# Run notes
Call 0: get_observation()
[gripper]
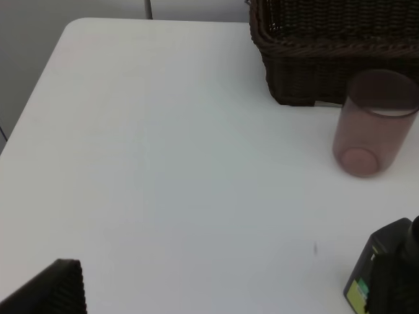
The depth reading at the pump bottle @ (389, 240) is 30 cm.
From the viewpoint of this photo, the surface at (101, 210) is 43 cm away.
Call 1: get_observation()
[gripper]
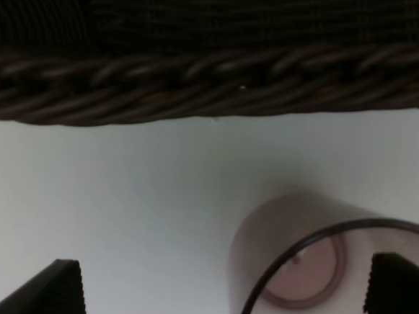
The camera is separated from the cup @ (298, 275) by 20 cm.
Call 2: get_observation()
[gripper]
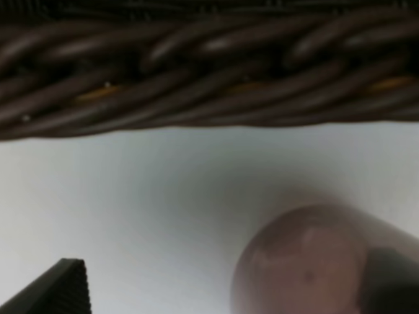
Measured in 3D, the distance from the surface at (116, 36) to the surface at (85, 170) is 10 cm.
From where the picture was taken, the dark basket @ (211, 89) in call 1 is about 11 cm away.
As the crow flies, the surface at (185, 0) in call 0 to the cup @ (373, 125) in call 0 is 39 cm.
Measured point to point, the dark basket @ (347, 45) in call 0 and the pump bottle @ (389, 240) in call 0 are 23 cm apart.
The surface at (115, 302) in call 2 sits 16 cm from the camera.
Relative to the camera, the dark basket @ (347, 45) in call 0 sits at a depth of 45 cm.
